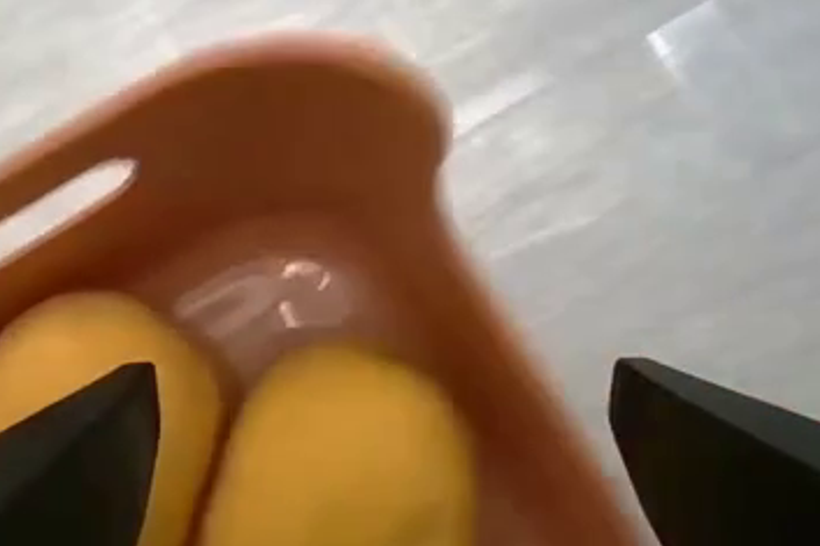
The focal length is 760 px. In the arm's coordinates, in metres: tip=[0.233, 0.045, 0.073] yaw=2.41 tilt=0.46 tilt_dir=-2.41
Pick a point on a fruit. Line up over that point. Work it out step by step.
Fruit: pixel (337, 528)
Going straight down, the gripper lands at: (358, 391)
Gap right in the picture ≈ -0.004 m
Gap up in the picture ≈ -0.024 m
Picture right, in the arm's axes = (cos(yaw), sin(yaw)) = (cos(2.41), sin(2.41)) = (-0.744, 0.668)
Picture up, in the arm's axes = (-sin(yaw), cos(yaw)) = (-0.668, -0.744)
Move = gap right × picture right + gap up × picture up = -0.004 × (-0.744, 0.668) + (-0.024) × (-0.668, -0.744) = (0.019, 0.015) m
Target = tip + move = (0.233, 0.045) + (0.019, 0.015) = (0.252, 0.060) m
Length of the move = √(0.019² + 0.015²) = 0.024 m
Lined up before the move (within 0.02 m)? 0.024 ≥ 0.02, so no
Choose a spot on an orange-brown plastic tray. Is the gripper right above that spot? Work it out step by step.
Orange-brown plastic tray: pixel (282, 135)
Going straight down, the gripper lands at: (358, 391)
Gap right in the picture ≈ -0.014 m
Gap up in the picture ≈ 0.047 m
Picture right, in the arm's axes = (cos(yaw), sin(yaw)) = (cos(2.41), sin(2.41)) = (-0.744, 0.668)
Picture up, in the arm's axes = (-sin(yaw), cos(yaw)) = (-0.668, -0.744)
Move = gap right × picture right + gap up × picture up = -0.014 × (-0.744, 0.668) + 0.047 × (-0.668, -0.744) = (-0.021, -0.044) m
Target = tip + move = (0.233, 0.045) + (-0.021, -0.044) = (0.212, 0.001) m
Length of the move = √((-0.021)² + (-0.044)²) = 0.049 m
Lined up (within 0.02 m)? 0.049 ≥ 0.02, so no
